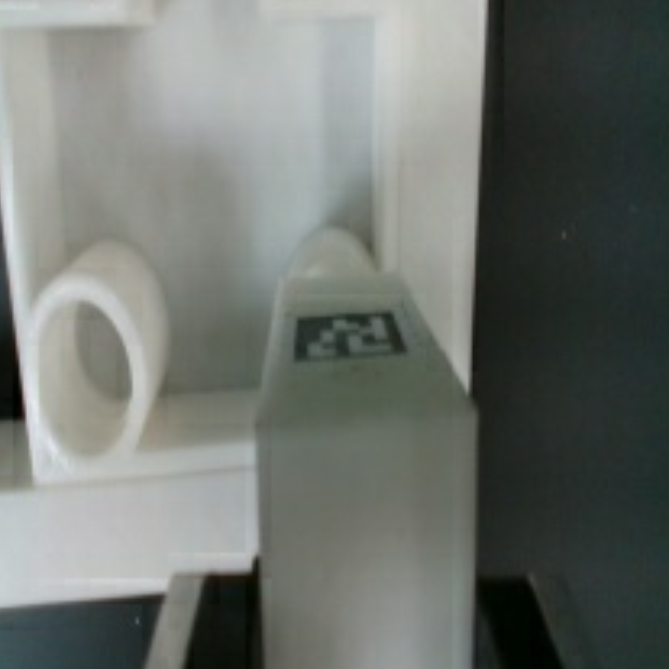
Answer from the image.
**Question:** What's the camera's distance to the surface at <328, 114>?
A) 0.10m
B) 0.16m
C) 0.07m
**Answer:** B) 0.16m

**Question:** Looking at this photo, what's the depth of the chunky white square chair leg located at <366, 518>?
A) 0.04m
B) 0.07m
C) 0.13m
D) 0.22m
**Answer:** B) 0.07m

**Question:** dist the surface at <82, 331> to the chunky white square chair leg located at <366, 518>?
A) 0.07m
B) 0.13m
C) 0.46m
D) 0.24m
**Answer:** B) 0.13m

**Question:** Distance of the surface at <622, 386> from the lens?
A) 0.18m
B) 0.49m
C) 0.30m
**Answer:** A) 0.18m

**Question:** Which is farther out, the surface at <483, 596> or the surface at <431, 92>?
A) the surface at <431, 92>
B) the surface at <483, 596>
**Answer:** A) the surface at <431, 92>

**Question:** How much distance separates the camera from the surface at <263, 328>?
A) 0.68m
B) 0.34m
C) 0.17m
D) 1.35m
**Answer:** C) 0.17m

